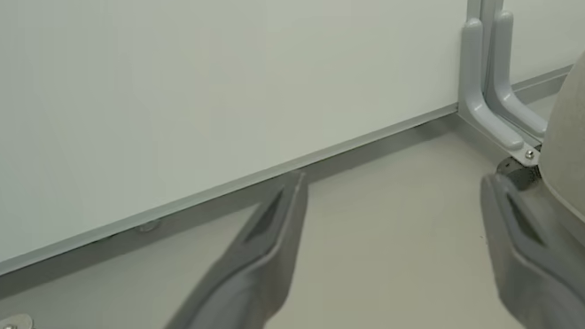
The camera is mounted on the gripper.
Quick one: the spot at pixel [347, 48] nearer the lens than the spot at pixel [432, 97]? -> yes
Quick one: the spot at pixel [581, 97] nearer the lens than the spot at pixel [360, 160]? -> yes
Quick one: the spot at pixel [198, 87] nearer the lens than the spot at pixel [369, 158]? -> yes
